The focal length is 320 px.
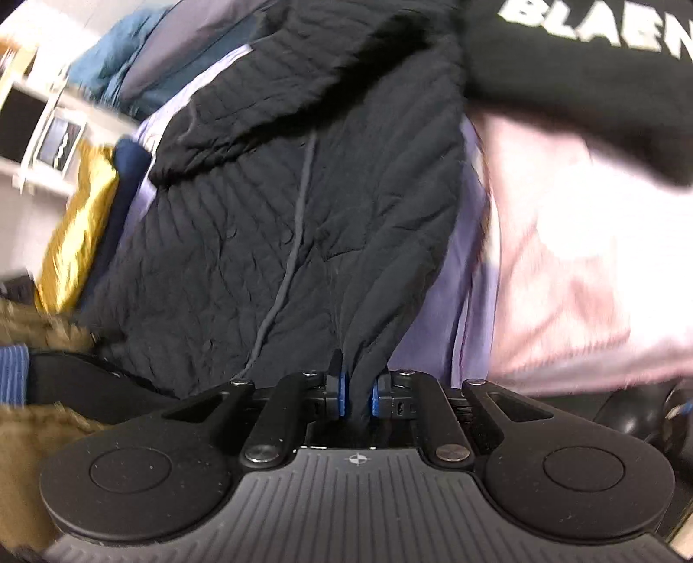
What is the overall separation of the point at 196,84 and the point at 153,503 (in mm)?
871

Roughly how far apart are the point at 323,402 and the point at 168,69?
4.996 ft

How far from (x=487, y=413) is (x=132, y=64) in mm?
2027

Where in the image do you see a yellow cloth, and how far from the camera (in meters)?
[78, 225], 0.477 meters

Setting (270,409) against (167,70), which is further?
(167,70)

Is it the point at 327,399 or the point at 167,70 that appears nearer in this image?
the point at 327,399

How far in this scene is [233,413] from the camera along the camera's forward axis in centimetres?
7.1

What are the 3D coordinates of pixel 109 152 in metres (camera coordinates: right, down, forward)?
(-0.560, -0.289, 0.540)

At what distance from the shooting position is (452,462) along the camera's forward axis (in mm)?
52

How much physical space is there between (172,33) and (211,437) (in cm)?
162.3

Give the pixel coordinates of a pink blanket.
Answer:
(563, 259)

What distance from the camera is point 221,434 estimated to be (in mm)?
62

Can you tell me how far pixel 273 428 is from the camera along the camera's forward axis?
0.213ft

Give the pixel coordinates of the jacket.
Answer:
(259, 238)

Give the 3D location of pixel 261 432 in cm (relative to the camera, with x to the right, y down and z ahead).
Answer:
(-2.0, 3.3, 6.3)

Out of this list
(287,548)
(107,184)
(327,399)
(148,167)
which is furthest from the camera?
(148,167)

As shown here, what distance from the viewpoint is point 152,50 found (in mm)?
1025

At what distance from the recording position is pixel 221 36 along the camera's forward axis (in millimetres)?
845

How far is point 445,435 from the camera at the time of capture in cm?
6.1

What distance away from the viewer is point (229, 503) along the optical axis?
4.1 centimetres
